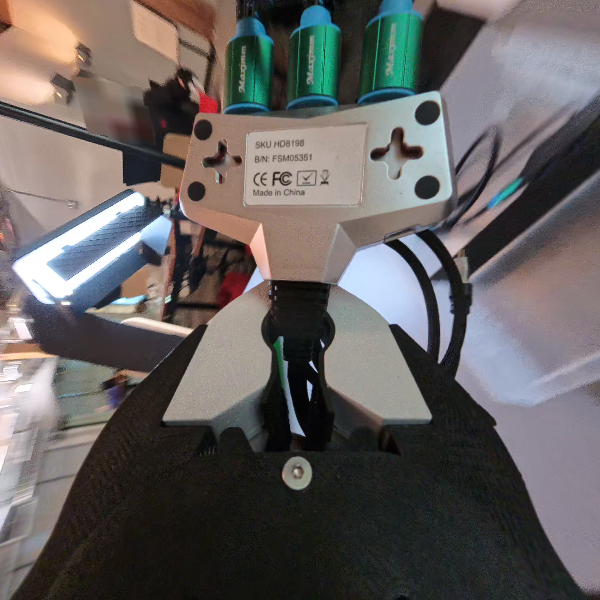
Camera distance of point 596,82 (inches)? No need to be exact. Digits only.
10

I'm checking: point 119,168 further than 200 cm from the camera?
yes

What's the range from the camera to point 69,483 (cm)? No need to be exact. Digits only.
432

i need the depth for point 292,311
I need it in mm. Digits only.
95

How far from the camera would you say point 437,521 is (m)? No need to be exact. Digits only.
0.04

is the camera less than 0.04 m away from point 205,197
no

